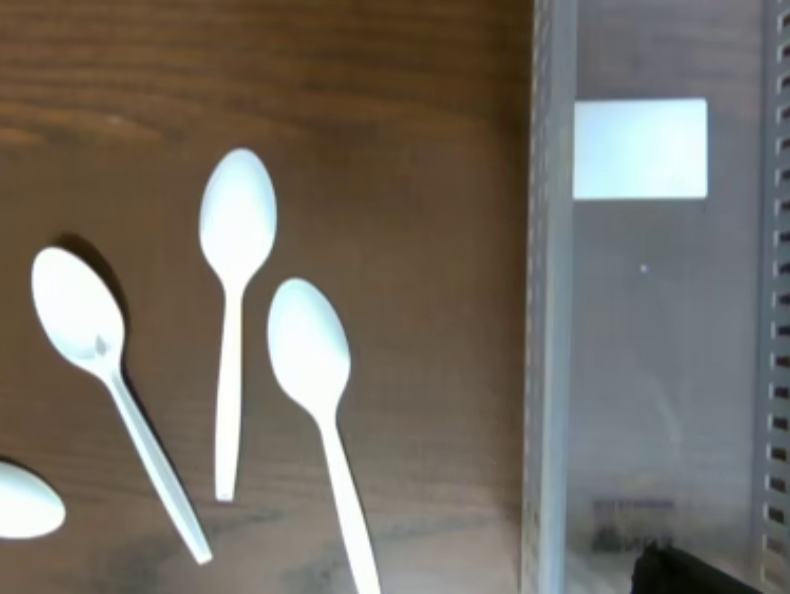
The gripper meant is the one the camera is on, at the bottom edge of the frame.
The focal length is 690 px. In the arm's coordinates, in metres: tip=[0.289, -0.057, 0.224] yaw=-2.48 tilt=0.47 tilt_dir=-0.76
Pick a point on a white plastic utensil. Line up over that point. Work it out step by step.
White plastic utensil: pixel (239, 214)
Going straight down, the gripper lands at: (335, 417)
Error right in the image ≈ -0.046 m
Error up in the image ≈ 0.095 m
Image right, in the arm's axes = (cos(yaw), sin(yaw)) = (cos(-2.48), sin(-2.48)) = (-0.789, -0.614)
Image up, in the arm's axes = (-sin(yaw), cos(yaw)) = (0.614, -0.789)
Move = error right × image right + error up × image up = -0.046 × (-0.789, -0.614) + 0.095 × (0.614, -0.789) = (0.095, -0.047) m
Target = tip + move = (0.289, -0.057) + (0.095, -0.047) = (0.384, -0.104) m
Length of the move = √(0.095² + (-0.047)²) = 0.106 m
Lined up to begin with (within 0.02 m)? 0.106 ≥ 0.02, so no
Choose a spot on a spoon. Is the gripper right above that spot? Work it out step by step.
Spoon: pixel (5, 502)
Going straight down, the gripper lands at: (335, 417)
Error right in the image ≈ -0.164 m
Error up in the image ≈ -0.046 m
Image right, in the arm's axes = (cos(yaw), sin(yaw)) = (cos(-2.48), sin(-2.48)) = (-0.789, -0.614)
Image up, in the arm's axes = (-sin(yaw), cos(yaw)) = (0.614, -0.789)
Move = error right × image right + error up × image up = -0.164 × (-0.789, -0.614) + (-0.046) × (0.614, -0.789) = (0.101, 0.137) m
Target = tip + move = (0.289, -0.057) + (0.101, 0.137) = (0.390, 0.080) m
Length of the move = √(0.101² + 0.137²) = 0.170 m
Lined up (within 0.02 m)? 0.170 ≥ 0.02, so no
